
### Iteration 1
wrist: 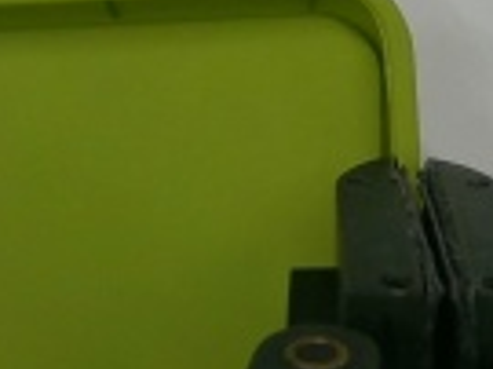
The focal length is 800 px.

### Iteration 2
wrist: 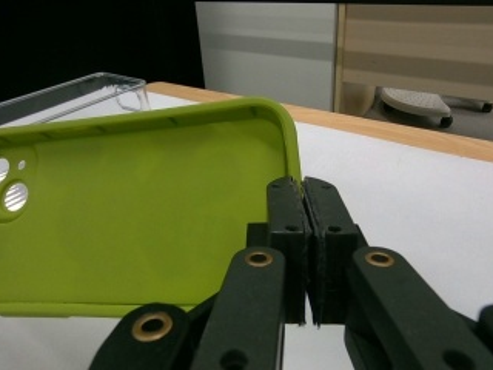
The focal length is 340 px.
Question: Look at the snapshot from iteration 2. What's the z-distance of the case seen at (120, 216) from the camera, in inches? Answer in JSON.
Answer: {"value_in": 4.6}

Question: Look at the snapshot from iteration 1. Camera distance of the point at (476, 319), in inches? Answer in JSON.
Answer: {"value_in": 2.7}

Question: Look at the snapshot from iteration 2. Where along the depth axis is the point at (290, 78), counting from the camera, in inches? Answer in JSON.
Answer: {"value_in": 61.5}

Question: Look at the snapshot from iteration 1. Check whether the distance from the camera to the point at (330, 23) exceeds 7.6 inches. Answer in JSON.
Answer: {"value": false}

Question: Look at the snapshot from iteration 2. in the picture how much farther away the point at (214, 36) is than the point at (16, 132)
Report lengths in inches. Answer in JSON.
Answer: {"value_in": 61.2}

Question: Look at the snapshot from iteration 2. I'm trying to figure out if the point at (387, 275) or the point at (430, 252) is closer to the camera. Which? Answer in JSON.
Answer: {"value": "point at (387, 275)"}

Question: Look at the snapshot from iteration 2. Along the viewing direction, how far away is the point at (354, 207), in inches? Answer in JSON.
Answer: {"value_in": 11.6}

